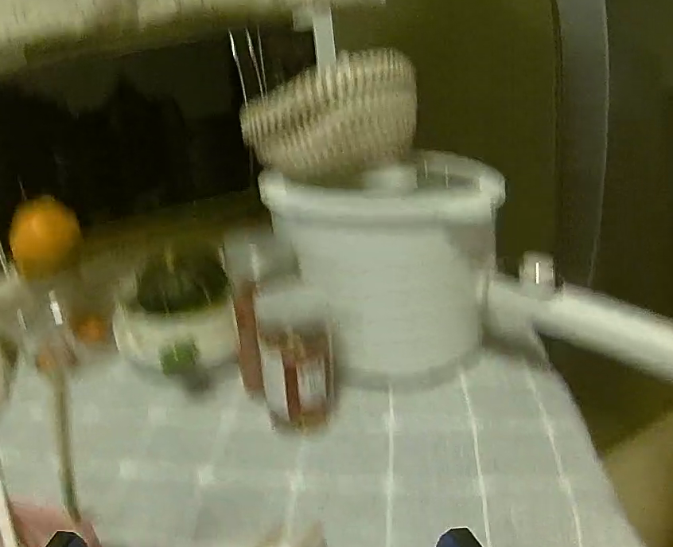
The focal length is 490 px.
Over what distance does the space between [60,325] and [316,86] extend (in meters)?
0.377

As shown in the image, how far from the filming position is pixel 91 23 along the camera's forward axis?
0.469 meters

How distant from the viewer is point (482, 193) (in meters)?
0.427

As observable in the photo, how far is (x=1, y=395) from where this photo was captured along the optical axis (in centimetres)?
54.2

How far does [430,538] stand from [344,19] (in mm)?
877

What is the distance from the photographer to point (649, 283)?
618mm

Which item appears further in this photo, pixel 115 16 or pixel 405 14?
pixel 405 14

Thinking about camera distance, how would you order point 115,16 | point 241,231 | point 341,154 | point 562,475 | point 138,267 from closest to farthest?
point 562,475, point 341,154, point 115,16, point 138,267, point 241,231

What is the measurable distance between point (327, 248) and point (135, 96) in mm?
330

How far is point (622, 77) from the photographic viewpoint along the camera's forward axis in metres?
0.450

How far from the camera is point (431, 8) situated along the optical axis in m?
0.658

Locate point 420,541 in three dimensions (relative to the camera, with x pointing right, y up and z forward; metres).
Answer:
(0.063, -0.179, 0.298)

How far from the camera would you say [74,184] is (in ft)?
1.762

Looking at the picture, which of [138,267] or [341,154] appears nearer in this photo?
[341,154]

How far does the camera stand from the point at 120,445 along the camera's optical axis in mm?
387

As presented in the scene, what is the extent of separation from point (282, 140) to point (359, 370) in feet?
0.739

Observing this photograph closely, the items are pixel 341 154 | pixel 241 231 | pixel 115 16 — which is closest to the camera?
pixel 341 154

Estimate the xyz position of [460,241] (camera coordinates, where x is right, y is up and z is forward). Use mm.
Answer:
(104, 30, 406)

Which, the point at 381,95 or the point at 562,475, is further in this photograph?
the point at 381,95

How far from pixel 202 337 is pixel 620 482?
2.499 ft

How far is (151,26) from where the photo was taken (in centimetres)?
51.7

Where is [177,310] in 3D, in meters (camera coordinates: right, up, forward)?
(-0.157, -0.033, 0.468)

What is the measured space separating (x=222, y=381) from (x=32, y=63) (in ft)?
1.450
